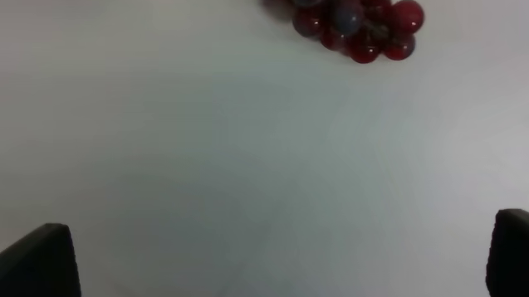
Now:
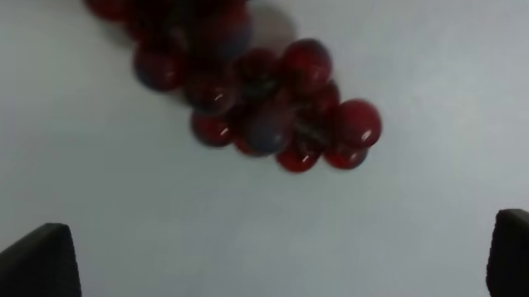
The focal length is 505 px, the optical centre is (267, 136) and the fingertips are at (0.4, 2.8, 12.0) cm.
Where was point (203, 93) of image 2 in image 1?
out of view
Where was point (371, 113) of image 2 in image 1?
[415, 7]
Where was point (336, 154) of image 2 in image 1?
[392, 47]
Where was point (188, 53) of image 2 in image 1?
out of view
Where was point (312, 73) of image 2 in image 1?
out of view
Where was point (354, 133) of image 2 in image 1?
[405, 21]
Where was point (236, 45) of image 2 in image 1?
out of view
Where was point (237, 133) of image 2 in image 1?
[325, 24]
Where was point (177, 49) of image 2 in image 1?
out of view
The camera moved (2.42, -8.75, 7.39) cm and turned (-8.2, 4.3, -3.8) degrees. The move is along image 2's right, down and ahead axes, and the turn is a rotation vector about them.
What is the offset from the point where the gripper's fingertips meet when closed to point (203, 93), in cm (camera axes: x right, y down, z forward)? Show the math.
Match in image 1: out of view, so can't triangulate
Depth by eye: about 15.2 cm
Right of the camera = (x - centre x) * depth / focal length = (203 - 267) * 15.2 / 505 = -1.9 cm
Down from the camera = (y - centre y) * depth / focal length = (93 - 136) * 15.2 / 505 = -1.3 cm
Offset = (right, down, depth) - fingertips = (-1.9, -1.3, 15.2) - (0.4, 2.8, 12.0) = (-2.3, -4.1, 3.2) cm
Between the fingers? no
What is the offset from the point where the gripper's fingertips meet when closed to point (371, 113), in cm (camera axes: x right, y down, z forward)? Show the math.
Match in image 1: (415, 7)
Lens distortion: small
With the camera's turn undone = (415, 7) rotated by (8.2, -4.3, 3.8) degrees = (391, -61)
Parallax in y = -61 - 113 = -174 px
Pixels from centre = -61 - 136 = -197 px
Depth = (focal length * move down - pixels from centre * move ahead) / parallax = (505 * (-8.75) - (-197) * 7.39) / (-174) = (-4418.75 - (-1455.83)) / (-174) = -2962.92 / (-174) = 17.0 cm
Right of the camera = (x - centre x) * depth / focal length = (371 - 267) * 17.0 / 505 = 3.5 cm
Down from the camera = (y - centre y) * depth / focal length = (113 - 136) * 17.0 / 505 = -0.8 cm
Offset = (right, down, depth) - fingertips = (3.5, -0.8, 17.0) - (0.4, 2.8, 12.0) = (3.1, -3.6, 5.0) cm
Between the fingers? no
